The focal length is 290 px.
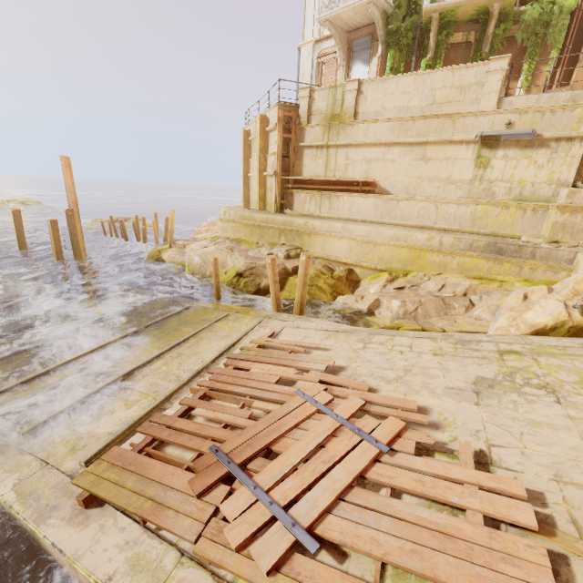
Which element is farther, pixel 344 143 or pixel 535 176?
pixel 344 143

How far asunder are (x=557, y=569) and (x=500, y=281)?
321 inches

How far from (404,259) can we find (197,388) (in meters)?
8.53

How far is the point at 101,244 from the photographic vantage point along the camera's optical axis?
77.6 ft

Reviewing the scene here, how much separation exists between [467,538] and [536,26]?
19184 millimetres

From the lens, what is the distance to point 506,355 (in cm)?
596

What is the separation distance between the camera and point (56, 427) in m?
5.07

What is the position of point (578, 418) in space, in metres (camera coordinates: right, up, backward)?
(4.15, -1.83, -4.21)

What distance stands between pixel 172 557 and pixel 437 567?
2683 millimetres

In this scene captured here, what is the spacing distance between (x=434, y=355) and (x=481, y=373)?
95cm

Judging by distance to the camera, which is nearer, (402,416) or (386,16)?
(402,416)

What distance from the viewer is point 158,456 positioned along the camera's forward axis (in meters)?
4.34

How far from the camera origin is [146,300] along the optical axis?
435 inches

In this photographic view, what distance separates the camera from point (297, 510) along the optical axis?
3.12 meters

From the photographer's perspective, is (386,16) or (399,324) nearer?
(399,324)

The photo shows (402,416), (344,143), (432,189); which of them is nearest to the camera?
(402,416)

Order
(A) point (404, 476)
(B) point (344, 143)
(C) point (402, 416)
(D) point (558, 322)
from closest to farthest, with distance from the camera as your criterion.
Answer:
(A) point (404, 476)
(C) point (402, 416)
(D) point (558, 322)
(B) point (344, 143)

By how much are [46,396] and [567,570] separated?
26.3ft

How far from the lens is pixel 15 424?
5.09 meters

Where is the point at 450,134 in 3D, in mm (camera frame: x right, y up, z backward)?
(5926, 5858, -10867)

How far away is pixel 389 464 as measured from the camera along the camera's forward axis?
12.0 ft

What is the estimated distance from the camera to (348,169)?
525 inches

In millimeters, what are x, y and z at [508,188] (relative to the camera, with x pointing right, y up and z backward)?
(7645, 3638, -10258)
